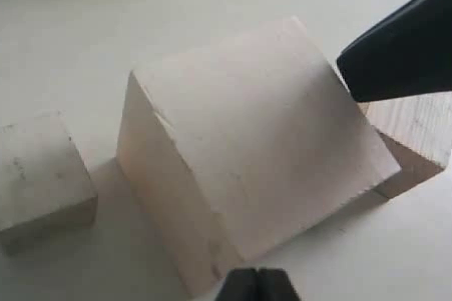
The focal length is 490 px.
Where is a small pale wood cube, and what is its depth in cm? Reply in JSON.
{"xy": [27, 180], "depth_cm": 18.8}
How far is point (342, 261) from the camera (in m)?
0.263
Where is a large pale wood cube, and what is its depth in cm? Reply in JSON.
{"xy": [244, 143], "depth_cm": 17.7}
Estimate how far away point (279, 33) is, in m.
0.202
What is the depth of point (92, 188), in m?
0.195
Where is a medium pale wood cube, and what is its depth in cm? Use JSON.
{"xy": [419, 137], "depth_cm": 24.8}
